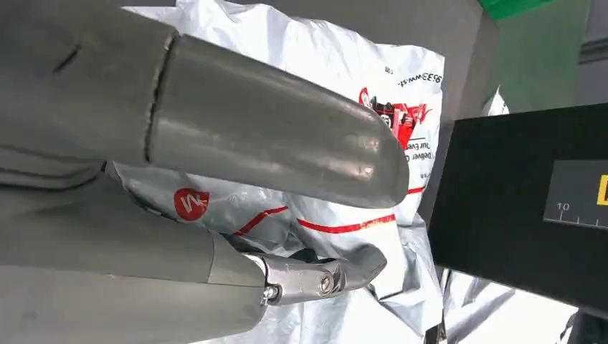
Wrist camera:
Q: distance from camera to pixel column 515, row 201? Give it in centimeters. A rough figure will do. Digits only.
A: 24
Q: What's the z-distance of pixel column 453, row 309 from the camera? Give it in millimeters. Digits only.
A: 313
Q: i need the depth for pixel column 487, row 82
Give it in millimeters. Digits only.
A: 338
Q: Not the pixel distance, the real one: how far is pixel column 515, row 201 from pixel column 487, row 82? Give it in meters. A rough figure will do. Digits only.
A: 0.16
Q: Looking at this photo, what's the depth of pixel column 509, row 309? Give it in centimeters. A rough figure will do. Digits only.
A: 29
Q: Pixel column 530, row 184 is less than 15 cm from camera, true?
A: No.
